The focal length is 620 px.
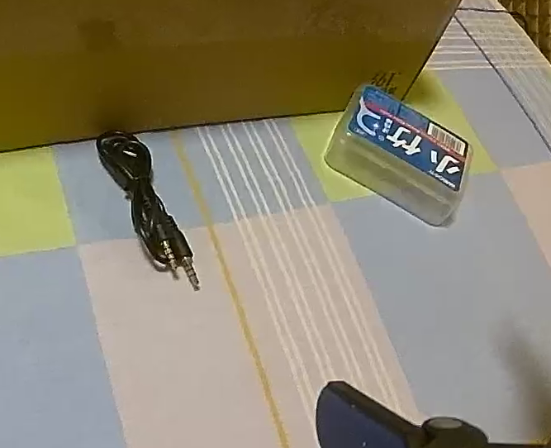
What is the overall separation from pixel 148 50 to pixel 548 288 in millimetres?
278

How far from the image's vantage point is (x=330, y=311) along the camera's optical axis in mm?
302

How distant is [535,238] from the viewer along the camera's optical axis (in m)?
0.387

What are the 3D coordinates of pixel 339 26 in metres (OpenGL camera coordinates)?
(0.037, 0.102, -0.313)

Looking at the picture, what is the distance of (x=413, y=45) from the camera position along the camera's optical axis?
0.352 metres

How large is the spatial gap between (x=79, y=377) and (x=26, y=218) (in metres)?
0.082

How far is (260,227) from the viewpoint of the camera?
0.315 metres

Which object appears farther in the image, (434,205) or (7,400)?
(434,205)

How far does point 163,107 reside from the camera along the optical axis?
0.314 meters

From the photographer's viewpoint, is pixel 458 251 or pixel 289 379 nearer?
pixel 289 379

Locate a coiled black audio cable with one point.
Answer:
(144, 208)

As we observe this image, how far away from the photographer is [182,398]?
0.833 feet

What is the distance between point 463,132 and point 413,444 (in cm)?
34.9

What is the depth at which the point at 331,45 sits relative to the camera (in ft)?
1.061

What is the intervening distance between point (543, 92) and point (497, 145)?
113 mm

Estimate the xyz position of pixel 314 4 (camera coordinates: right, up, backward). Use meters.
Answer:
(0.023, 0.107, -0.291)

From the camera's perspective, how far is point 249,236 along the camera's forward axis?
0.310m

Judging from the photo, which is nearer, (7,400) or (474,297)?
(7,400)
